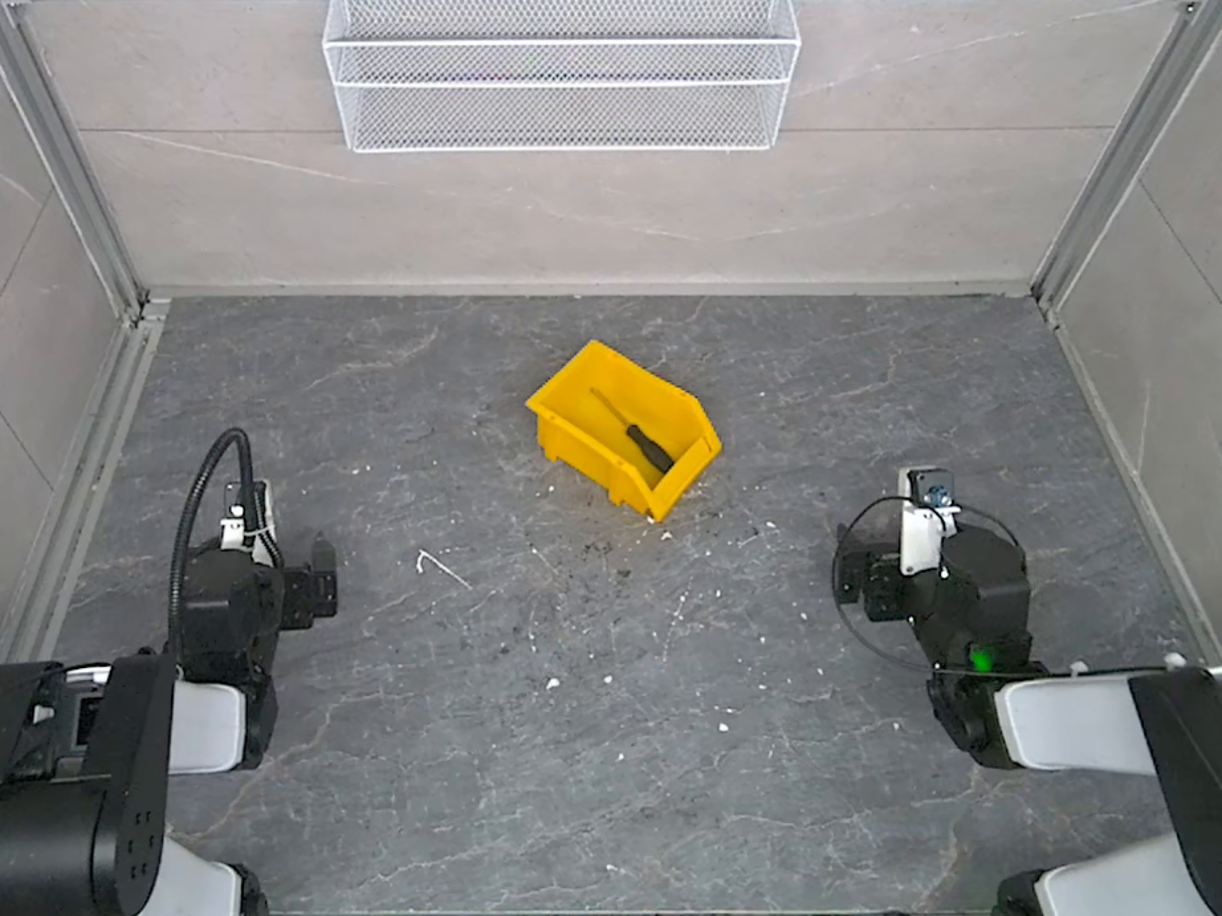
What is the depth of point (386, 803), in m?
0.83
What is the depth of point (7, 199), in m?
1.04
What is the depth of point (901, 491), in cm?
83.8
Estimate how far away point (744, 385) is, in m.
1.14
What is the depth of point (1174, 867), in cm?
51.7
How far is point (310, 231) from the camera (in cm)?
119.7
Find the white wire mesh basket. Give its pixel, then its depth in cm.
(388, 39), 94.2 cm
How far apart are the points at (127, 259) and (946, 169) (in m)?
1.01
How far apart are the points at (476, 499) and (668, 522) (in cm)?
20.7
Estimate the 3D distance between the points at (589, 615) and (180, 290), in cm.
69.8
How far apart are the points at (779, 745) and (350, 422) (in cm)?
56.7
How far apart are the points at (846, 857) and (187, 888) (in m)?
0.53
